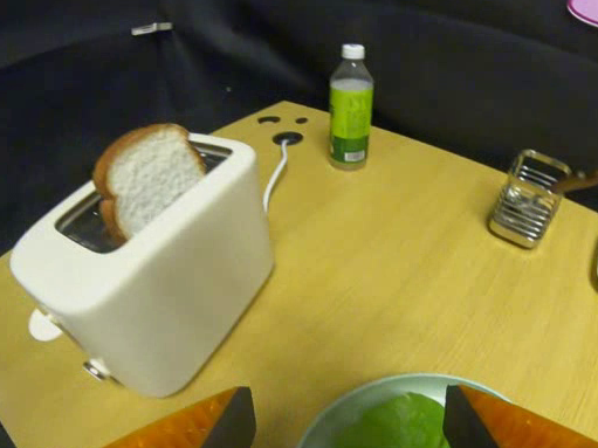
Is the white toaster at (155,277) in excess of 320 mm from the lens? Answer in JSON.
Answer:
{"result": false}
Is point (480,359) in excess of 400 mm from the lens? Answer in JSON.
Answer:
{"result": false}
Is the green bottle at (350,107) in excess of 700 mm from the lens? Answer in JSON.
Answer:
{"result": false}
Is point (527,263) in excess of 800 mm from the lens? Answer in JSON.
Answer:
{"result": false}
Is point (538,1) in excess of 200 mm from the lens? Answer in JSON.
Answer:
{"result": true}
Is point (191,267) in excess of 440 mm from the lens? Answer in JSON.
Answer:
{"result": false}
